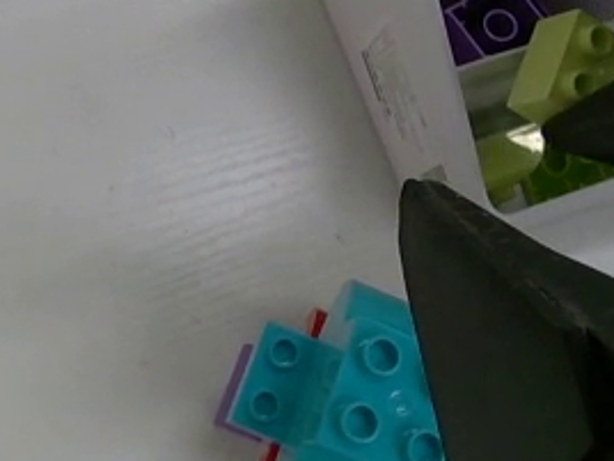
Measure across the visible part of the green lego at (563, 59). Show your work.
Actual span ≈ 3.3 cm
Opposite edges: (511, 91), (609, 32)
Span in the image = √((609 - 511)² + (91 - 32)²) = 114 px
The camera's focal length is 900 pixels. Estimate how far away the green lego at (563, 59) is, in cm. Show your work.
Depth = focal length · actual span / span in the image = 900 · 3.3 / 114 = 26.1 cm
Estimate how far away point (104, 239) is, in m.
0.350
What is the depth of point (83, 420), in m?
0.327
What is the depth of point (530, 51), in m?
0.277
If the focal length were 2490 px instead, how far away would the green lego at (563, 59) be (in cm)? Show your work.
Depth = focal length · actual span / span in the image = 2490 · 3.3 / 114 = 72.1 cm
